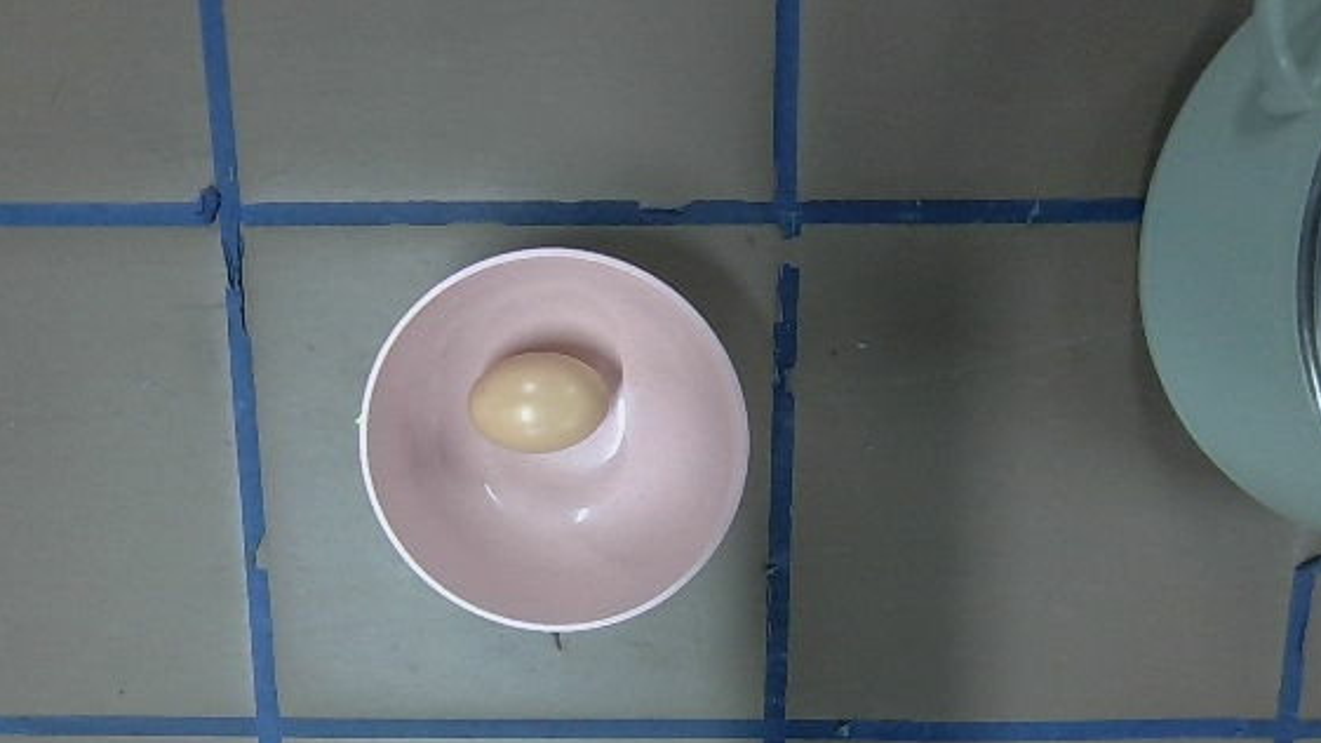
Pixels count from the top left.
**For a 1.1 inches opening, is the egg @ (537, 403) narrow enough? Return JSON.**
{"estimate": false}

